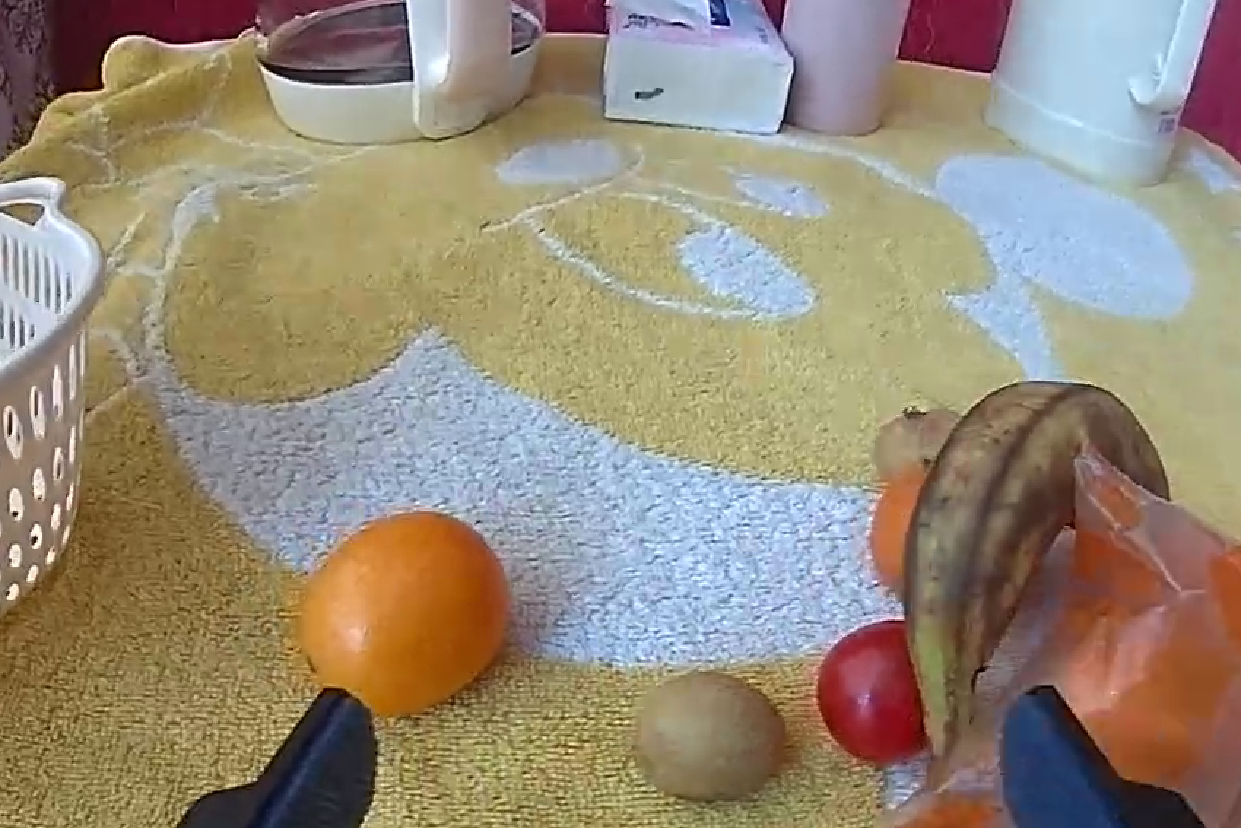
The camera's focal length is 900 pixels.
how wide would u say the kiwi is -> 1.2 in
Estimate depth: the kiwi. -> 6.1 in
how far the firm orange seen at (x=403, y=611) from the kiwi seen at (x=710, y=735) -> 2.4 in
